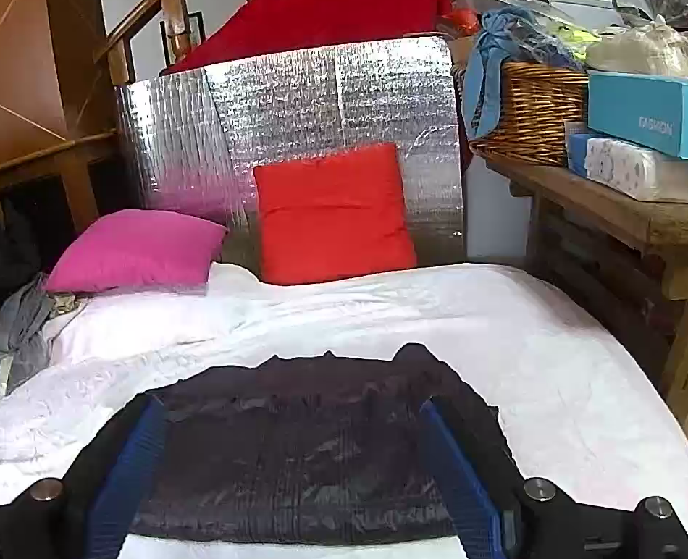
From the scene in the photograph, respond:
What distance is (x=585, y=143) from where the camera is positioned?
70.0 cm

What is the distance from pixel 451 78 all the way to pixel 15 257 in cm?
119.7

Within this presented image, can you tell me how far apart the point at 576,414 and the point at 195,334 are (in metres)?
0.71

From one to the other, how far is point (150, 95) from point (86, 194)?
34.6cm

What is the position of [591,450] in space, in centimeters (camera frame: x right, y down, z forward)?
(31.9, 21.2, 47.1)

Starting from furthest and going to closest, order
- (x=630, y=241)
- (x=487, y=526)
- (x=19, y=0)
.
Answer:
1. (x=19, y=0)
2. (x=630, y=241)
3. (x=487, y=526)

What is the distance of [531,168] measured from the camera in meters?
0.86

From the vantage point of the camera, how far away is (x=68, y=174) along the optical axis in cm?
102.1

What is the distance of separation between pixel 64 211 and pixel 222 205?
1.553 ft

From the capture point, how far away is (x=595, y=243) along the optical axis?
1017mm

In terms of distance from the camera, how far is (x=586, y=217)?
2.284ft

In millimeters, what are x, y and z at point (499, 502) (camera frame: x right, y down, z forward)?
(32, 43, 76)

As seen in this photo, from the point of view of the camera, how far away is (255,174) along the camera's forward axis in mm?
1227

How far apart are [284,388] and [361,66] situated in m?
0.91

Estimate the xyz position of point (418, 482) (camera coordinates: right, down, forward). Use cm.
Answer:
(7.9, 20.0, 40.7)

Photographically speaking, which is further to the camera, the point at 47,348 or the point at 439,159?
the point at 439,159

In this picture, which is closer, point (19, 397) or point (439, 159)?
point (19, 397)

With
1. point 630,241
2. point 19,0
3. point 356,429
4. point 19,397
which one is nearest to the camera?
point 356,429

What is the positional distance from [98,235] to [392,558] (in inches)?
35.12

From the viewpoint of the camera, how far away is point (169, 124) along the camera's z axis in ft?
3.84

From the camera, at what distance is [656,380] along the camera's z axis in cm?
71.6

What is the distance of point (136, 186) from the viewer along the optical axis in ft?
4.06

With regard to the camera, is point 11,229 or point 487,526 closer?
point 487,526
